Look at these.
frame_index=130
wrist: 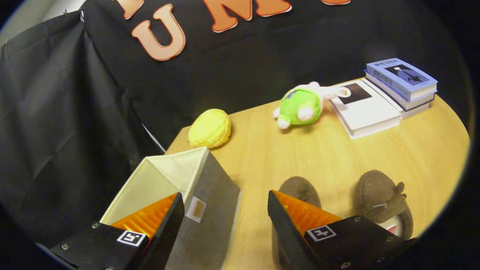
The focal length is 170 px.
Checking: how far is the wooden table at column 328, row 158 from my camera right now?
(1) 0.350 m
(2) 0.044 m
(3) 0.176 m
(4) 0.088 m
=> (1) 0.350 m
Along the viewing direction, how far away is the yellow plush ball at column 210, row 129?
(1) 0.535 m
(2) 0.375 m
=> (1) 0.535 m
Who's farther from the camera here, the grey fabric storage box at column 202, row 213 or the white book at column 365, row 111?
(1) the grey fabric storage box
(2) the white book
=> (2) the white book
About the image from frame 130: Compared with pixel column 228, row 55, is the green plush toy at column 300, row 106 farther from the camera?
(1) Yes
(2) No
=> (2) No
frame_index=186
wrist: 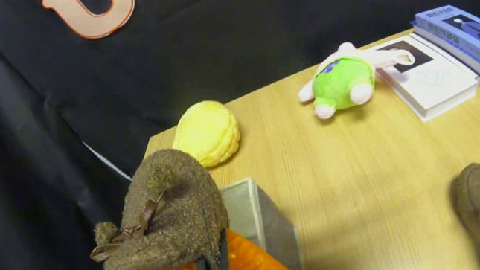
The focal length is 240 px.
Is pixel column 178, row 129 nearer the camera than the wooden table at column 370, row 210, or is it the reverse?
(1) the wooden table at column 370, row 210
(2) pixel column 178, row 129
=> (1) the wooden table at column 370, row 210
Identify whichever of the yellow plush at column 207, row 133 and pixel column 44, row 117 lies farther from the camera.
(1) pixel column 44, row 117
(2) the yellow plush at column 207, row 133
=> (1) pixel column 44, row 117
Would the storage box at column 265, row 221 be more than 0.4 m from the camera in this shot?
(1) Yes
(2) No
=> (2) No
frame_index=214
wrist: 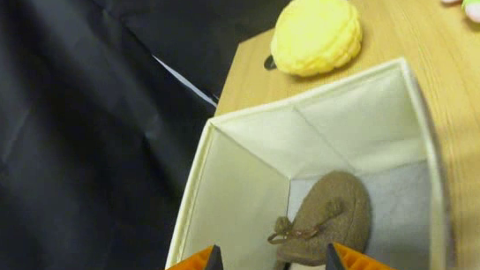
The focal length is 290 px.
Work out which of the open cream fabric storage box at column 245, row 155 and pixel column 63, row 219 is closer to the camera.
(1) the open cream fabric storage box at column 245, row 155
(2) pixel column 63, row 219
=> (1) the open cream fabric storage box at column 245, row 155
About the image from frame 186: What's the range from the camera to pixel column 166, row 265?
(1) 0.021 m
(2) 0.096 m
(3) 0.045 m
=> (2) 0.096 m
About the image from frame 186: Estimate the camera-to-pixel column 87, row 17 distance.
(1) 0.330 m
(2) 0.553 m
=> (2) 0.553 m
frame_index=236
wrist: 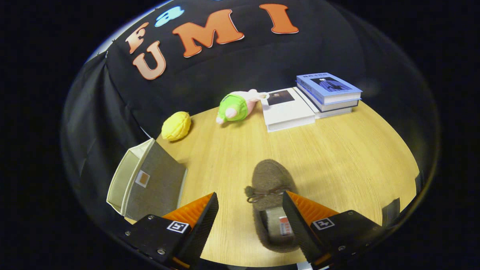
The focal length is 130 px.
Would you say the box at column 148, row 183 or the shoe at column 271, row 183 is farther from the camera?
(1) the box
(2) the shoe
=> (1) the box
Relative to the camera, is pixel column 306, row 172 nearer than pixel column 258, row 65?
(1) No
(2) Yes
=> (2) Yes
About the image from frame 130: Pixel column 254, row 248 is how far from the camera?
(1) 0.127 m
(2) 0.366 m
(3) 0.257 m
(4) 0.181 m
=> (3) 0.257 m
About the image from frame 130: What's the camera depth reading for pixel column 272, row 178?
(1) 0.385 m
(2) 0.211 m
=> (1) 0.385 m
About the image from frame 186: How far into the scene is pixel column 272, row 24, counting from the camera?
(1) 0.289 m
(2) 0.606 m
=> (2) 0.606 m
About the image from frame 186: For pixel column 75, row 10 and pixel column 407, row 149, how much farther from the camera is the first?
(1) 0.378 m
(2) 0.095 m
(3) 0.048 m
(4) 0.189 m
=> (4) 0.189 m
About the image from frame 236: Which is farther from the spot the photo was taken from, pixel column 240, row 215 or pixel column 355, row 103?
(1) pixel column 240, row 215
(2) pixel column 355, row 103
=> (2) pixel column 355, row 103
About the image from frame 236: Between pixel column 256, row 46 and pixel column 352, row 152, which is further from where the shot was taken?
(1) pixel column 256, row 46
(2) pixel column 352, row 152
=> (1) pixel column 256, row 46
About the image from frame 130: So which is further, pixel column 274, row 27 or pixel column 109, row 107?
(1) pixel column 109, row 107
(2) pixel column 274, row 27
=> (1) pixel column 109, row 107
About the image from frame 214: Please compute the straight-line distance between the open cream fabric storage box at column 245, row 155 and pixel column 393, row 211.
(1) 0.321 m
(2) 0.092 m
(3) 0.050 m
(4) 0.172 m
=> (4) 0.172 m
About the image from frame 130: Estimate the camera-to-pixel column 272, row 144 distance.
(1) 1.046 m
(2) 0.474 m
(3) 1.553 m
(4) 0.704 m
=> (2) 0.474 m
